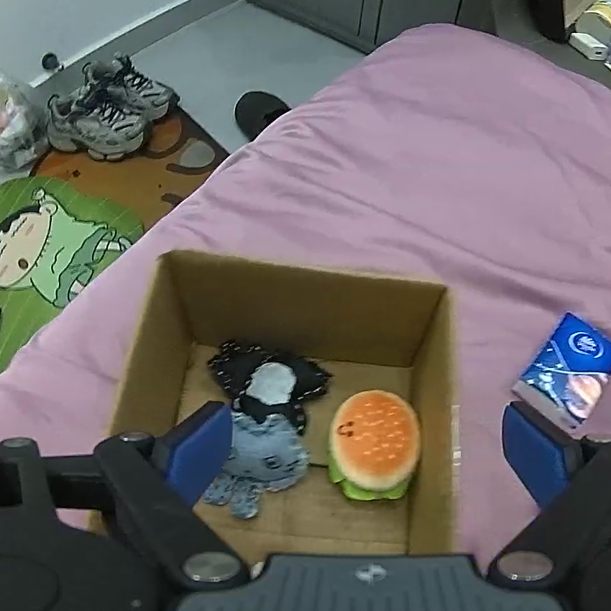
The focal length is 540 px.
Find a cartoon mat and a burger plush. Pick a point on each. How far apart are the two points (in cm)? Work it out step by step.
Cartoon mat: at (37, 249), depth ≈ 87.6 cm
Burger plush: at (374, 443), depth ≈ 27.0 cm
Gap across the image ≈ 65.1 cm
Depth gap = 87.6 − 27.0 = 60.6 cm
Distance = √(gap across the image² + depth gap²) = √(65.1² + 60.6²) = 88.9 cm
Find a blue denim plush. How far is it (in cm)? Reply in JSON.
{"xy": [259, 461], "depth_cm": 26.8}
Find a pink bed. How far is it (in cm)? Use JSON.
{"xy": [518, 177], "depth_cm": 44.2}
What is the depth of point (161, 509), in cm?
7.1
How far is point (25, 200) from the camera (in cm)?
93.4
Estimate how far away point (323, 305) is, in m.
0.29
